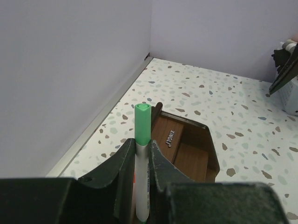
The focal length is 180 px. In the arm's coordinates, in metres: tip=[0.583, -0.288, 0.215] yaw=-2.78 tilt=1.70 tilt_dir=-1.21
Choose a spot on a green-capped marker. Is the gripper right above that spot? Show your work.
Green-capped marker: pixel (142, 122)
Spot straight below the gripper: (141, 143)
Gap right in the picture ≈ 0.001 m
Gap up in the picture ≈ 0.001 m
Picture right, in the arm's axes = (cos(yaw), sin(yaw)) = (cos(-2.78), sin(-2.78)) = (-0.935, -0.354)
Picture up, in the arm's axes = (-sin(yaw), cos(yaw)) = (0.354, -0.935)
Move = gap right * picture right + gap up * picture up = 0.001 * (-0.935, -0.354) + 0.001 * (0.354, -0.935) = (-0.001, -0.001) m
Goal = tip + move = (0.583, -0.288) + (-0.001, -0.001) = (0.582, -0.289) m
Distance to move = sqrt((-0.001)^2 + (-0.001)^2) = 0.001 m
Lined up (within 0.02 m)? 0.001 < 0.02, so yes
